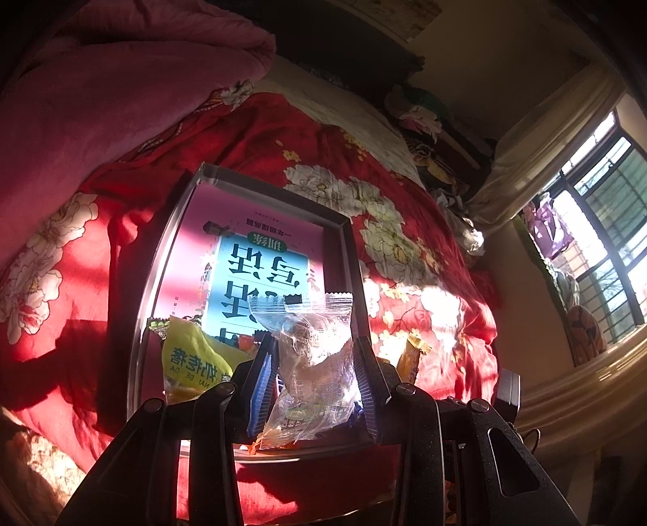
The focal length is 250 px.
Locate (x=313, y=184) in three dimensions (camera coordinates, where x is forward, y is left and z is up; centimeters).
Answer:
(40.7, 0.9, 15.8)

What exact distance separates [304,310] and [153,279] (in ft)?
0.487

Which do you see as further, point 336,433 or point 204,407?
point 336,433

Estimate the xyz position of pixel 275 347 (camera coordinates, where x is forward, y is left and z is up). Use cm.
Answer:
(10.6, 1.9, -3.1)

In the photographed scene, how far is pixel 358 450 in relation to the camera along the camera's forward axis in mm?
215

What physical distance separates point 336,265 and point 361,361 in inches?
9.48

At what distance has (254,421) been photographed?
6.9cm

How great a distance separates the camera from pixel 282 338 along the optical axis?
108 millimetres

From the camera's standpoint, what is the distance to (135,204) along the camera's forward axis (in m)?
0.206

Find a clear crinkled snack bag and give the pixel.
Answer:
(311, 364)

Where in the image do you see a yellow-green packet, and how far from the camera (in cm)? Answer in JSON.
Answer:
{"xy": [190, 360], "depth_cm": 14.2}

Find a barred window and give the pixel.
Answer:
[598, 242]

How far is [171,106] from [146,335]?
1.131 feet

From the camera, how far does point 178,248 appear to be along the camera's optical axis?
0.222 meters

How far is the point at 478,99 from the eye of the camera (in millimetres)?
1394

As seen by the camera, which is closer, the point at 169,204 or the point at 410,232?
the point at 169,204

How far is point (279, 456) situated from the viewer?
0.529 ft

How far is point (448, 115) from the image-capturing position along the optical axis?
136.6 cm

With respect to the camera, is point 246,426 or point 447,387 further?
point 447,387

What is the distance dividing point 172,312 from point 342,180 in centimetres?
40.5

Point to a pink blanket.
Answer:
(121, 89)
